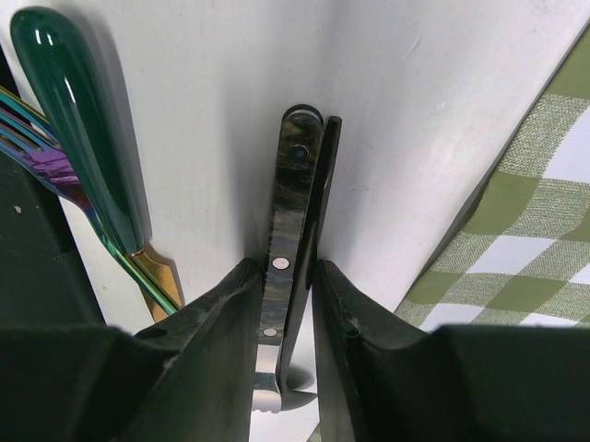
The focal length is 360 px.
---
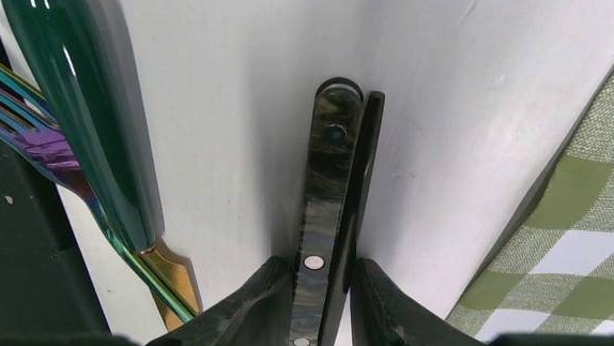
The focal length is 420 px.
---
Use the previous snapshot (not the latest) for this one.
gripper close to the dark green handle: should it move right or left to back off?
Right
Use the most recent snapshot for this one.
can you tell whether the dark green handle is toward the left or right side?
Left
